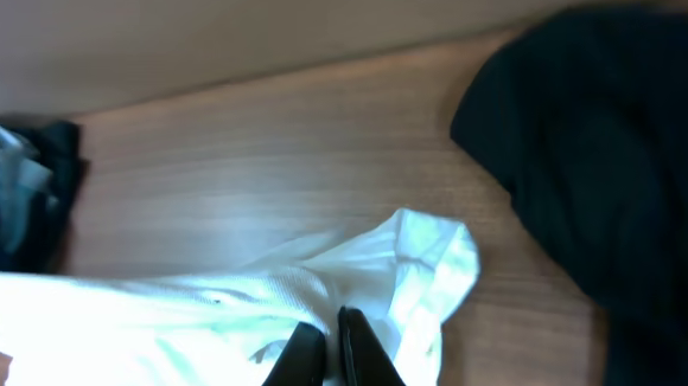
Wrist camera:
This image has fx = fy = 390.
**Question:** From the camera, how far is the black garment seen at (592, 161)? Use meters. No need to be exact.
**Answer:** 0.26 meters.

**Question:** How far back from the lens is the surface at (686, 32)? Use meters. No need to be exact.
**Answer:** 0.26 meters.

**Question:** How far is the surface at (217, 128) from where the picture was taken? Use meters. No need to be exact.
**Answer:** 0.46 meters.

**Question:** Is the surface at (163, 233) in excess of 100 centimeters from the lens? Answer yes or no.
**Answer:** No.

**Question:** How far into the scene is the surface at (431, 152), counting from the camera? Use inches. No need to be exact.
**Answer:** 14 inches.

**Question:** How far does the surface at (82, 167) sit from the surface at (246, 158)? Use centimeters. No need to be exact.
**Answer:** 30 centimeters.

